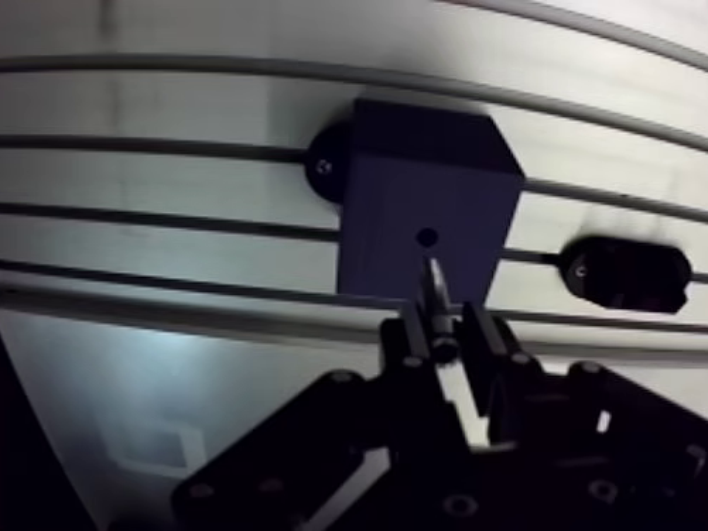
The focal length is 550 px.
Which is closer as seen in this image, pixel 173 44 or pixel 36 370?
pixel 173 44

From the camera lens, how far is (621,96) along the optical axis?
26.6cm

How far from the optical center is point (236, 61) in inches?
10.45

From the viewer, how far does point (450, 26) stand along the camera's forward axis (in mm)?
248

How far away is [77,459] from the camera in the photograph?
467 millimetres

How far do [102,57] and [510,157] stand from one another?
220 millimetres

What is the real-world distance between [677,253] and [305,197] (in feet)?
0.828

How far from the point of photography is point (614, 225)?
31.9 cm

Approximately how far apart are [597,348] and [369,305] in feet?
0.598

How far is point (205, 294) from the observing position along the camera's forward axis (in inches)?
13.93

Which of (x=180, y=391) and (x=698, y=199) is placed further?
(x=180, y=391)

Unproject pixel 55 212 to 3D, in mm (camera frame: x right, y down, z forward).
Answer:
(-195, -35, 316)

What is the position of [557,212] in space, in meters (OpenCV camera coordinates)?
(0.124, -0.032, 0.314)

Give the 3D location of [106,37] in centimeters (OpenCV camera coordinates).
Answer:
(-13.0, -12.1, 24.6)

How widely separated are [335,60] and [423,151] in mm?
74

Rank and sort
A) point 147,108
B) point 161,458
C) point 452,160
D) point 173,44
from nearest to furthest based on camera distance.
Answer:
point 452,160 → point 173,44 → point 147,108 → point 161,458

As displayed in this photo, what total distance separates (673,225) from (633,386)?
0.249 m

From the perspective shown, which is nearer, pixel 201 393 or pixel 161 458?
pixel 201 393

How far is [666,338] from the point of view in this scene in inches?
15.02

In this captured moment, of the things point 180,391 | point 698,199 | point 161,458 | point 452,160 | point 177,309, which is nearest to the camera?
point 452,160

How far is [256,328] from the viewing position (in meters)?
0.364

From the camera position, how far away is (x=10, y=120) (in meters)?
0.271
